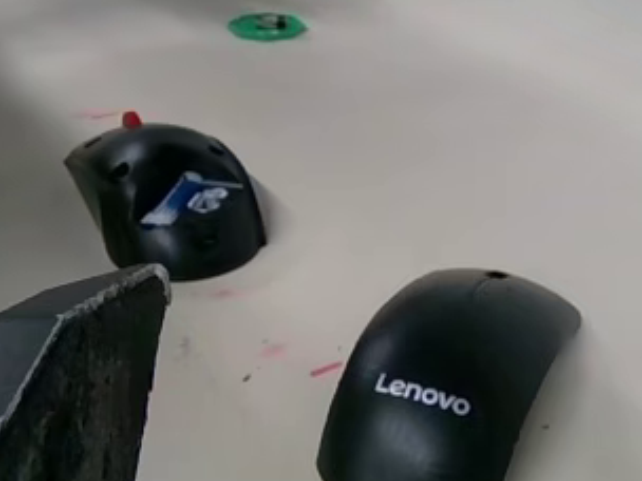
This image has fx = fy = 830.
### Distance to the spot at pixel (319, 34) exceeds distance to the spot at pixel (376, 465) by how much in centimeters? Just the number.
31.6

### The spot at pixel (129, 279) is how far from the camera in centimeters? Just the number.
9.3

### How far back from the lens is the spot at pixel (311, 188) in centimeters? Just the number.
36.0

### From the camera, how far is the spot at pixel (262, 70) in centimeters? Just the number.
47.5

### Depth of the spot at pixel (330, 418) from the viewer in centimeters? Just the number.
22.7

